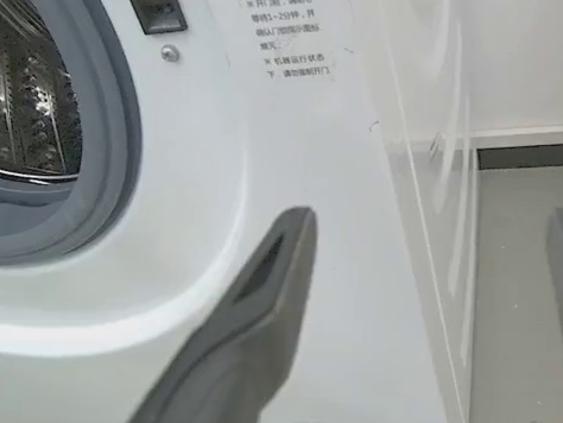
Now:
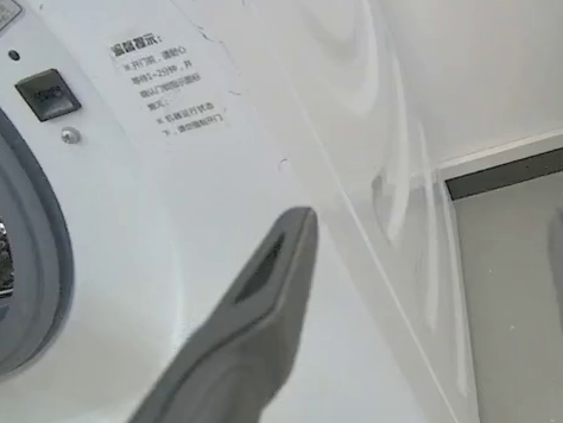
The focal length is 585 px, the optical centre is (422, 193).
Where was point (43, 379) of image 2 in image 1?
[81, 271]
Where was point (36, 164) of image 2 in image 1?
[127, 73]
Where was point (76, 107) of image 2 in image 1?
[183, 28]
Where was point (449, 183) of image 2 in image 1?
[480, 152]
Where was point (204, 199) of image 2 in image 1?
[289, 142]
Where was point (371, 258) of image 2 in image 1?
[421, 225]
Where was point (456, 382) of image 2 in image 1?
[461, 349]
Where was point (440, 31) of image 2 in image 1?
[508, 1]
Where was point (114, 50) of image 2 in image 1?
out of view
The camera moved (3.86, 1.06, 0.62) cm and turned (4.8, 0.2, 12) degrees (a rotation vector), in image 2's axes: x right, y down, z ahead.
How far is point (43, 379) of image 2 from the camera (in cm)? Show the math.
Match in image 1: (81, 271)
Lens distortion: too large to triangulate
Depth ≈ 40.0 cm
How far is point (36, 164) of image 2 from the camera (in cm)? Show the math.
Match in image 1: (127, 73)
Lens distortion: too large to triangulate
Depth ≈ 30.2 cm
